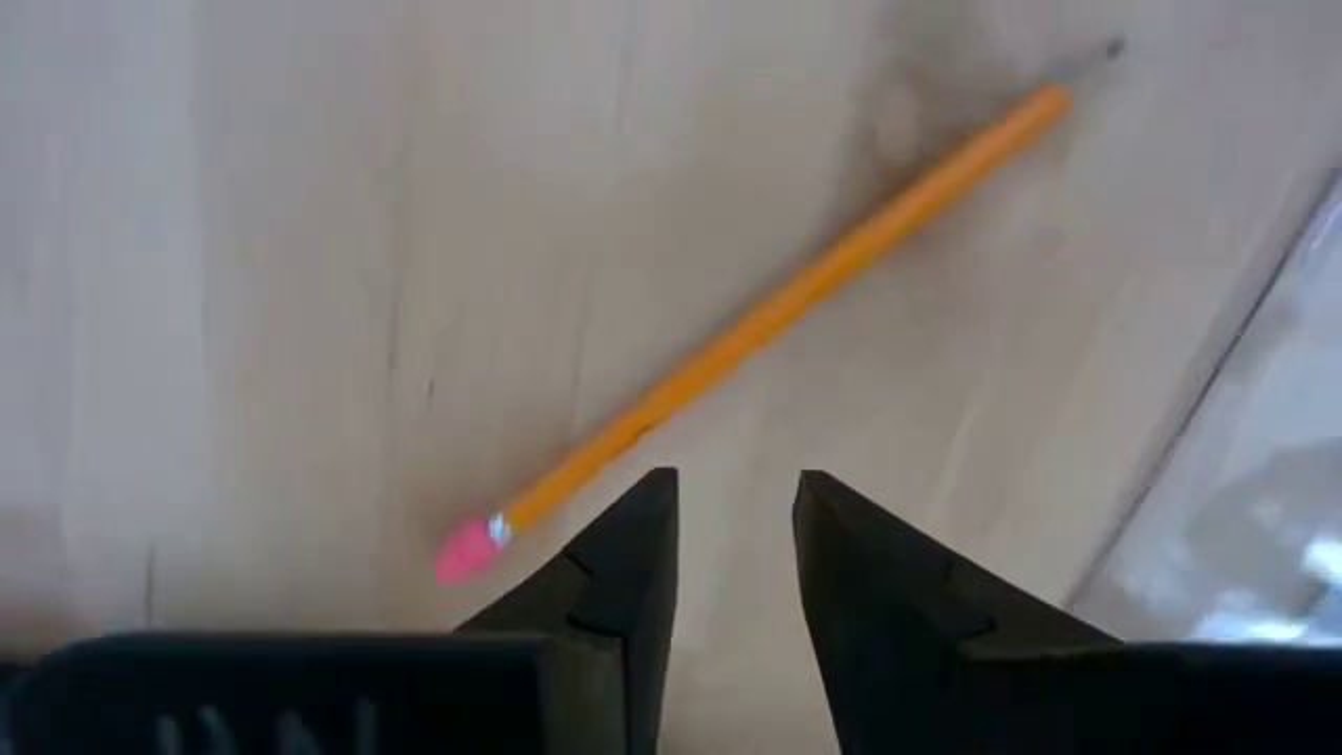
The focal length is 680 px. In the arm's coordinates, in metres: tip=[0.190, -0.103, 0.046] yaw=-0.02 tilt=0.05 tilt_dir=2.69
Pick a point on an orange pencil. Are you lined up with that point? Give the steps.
Orange pencil: at (776, 315)
Going straight down, the gripper lands at: (730, 387)
Offset right in the image ≈ 0.010 m
Offset up in the image ≈ 0.018 m
Image right, in the arm's axes = (cos(yaw), sin(yaw)) = (cos(-0.02), sin(-0.02)) = (1.000, -0.020)
Image up, in the arm's axes = (-sin(yaw), cos(yaw)) = (0.020, 1.000)
Move = offset right × image right + offset up × image up = 0.010 × (1.000, -0.020) + 0.018 × (0.020, 1.000) = (0.010, 0.018) m
New position = tip + move = (0.190, -0.103) + (0.010, 0.018) = (0.200, -0.085) m
Length of the move = √(0.010² + 0.018²) = 0.021 m
Lined up (within 0.02 m)? 0.021 ≥ 0.02, so no
